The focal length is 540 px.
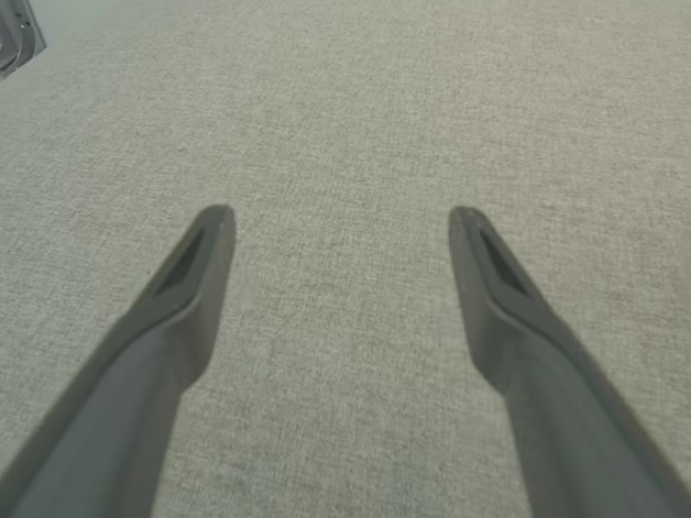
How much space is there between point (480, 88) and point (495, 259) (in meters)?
0.205

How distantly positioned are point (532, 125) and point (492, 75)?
0.158ft

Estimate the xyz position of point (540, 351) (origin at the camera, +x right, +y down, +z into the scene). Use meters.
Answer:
(0.027, 0.013, 0.078)

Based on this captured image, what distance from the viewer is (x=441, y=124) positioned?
0.834 feet

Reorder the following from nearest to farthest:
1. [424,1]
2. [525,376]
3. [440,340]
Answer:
[525,376], [440,340], [424,1]

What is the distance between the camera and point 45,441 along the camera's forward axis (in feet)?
0.205

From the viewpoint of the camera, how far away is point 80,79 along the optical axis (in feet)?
0.999

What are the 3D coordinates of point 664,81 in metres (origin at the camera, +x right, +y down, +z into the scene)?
(0.167, -0.092, 0.274)

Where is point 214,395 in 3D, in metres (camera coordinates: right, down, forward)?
(-0.042, 0.044, 0.177)

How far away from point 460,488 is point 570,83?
0.211 meters

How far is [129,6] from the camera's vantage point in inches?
15.34

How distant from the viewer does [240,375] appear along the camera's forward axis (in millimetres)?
180

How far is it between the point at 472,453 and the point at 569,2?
0.318 m

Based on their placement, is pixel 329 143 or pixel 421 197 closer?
pixel 421 197

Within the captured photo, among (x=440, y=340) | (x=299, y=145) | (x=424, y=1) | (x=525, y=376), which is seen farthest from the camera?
(x=424, y=1)

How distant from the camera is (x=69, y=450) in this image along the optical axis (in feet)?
0.205

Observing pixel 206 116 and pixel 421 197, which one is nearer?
pixel 421 197

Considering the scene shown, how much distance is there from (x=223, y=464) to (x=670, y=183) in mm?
205

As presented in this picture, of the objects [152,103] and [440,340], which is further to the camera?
[152,103]

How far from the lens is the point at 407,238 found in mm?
211

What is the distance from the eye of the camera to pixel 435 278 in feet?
0.654

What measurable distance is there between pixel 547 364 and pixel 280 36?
29.7 cm

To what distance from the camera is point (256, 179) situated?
9.20 inches
